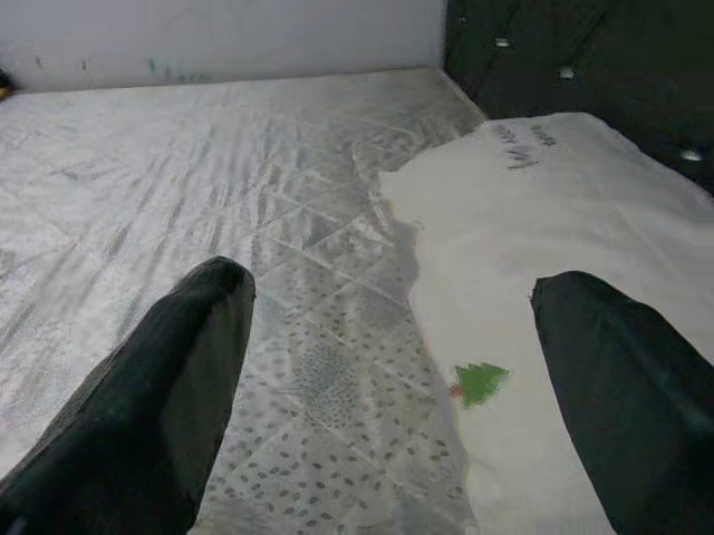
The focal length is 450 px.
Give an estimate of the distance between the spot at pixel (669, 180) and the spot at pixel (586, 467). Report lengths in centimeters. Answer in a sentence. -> The direct distance between the spot at pixel (669, 180) and the spot at pixel (586, 467) works out to 48.5 cm.
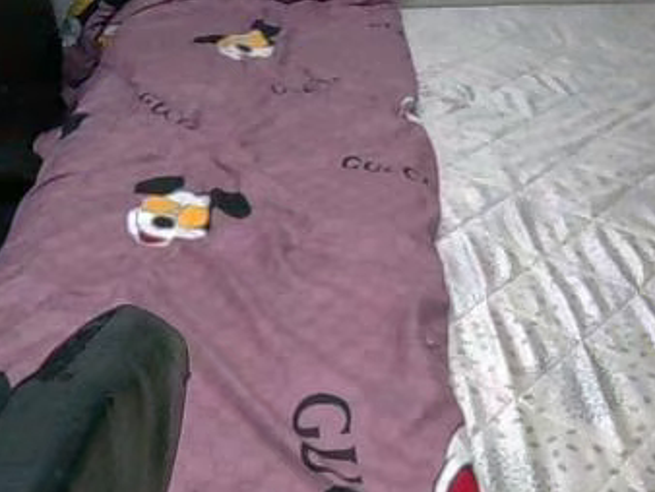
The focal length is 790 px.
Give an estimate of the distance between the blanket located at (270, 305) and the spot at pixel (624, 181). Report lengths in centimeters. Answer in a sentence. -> The direct distance between the blanket located at (270, 305) and the spot at pixel (624, 181) works out to 45.6 cm.
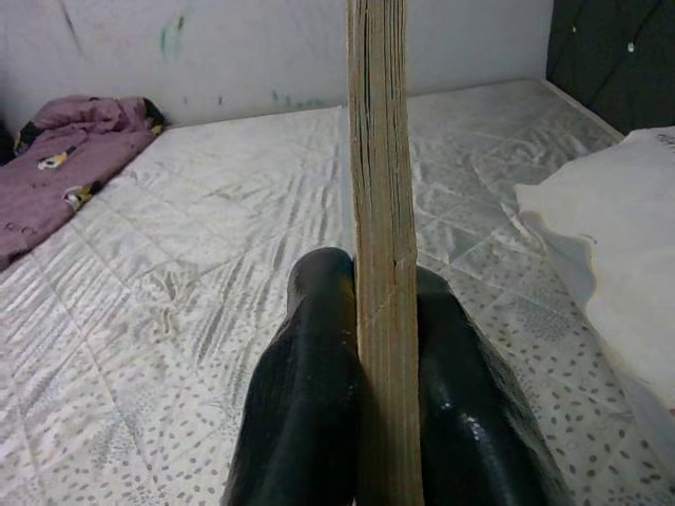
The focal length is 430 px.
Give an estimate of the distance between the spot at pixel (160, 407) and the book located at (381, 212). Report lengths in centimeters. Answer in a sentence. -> The direct distance between the spot at pixel (160, 407) and the book located at (381, 212) works out to 54.8 cm.
